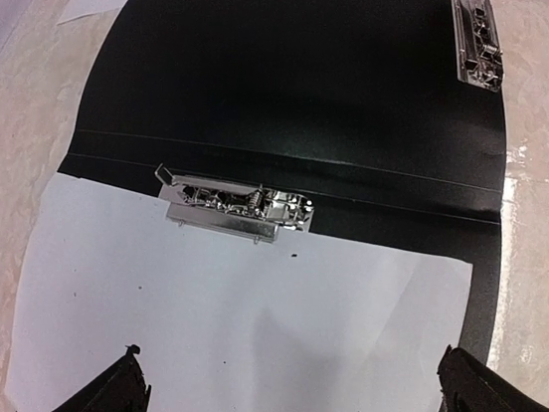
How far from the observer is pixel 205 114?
0.752ft

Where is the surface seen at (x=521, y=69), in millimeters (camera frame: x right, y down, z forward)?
(175, -97, 193)

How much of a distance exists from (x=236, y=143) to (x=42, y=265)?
0.182m

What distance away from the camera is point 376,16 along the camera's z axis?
223 millimetres

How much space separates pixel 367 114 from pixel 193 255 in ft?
0.446

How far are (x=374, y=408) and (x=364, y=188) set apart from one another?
0.124 m

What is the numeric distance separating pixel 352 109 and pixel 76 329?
241 mm

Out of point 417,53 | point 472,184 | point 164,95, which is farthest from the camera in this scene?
point 164,95

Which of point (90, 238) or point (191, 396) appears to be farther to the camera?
point (90, 238)

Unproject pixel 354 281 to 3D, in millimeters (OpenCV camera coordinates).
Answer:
(43, 40, 183)

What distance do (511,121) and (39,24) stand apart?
0.505 metres

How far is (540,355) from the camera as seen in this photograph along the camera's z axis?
0.149 metres

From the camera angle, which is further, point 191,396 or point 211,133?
point 211,133

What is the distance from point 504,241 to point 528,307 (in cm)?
4.2

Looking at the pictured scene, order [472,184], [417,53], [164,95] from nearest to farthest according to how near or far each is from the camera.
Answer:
[472,184] → [417,53] → [164,95]

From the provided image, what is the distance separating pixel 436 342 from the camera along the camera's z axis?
0.166 meters

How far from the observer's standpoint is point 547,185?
172 millimetres

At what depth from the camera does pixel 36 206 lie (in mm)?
250

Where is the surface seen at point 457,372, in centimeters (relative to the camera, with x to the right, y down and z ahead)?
(5.0, 4.6, 8.1)

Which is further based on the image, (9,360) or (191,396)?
(9,360)

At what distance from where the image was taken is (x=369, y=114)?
0.672ft

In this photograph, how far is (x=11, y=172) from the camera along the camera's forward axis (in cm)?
27.0

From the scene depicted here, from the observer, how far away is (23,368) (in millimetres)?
216
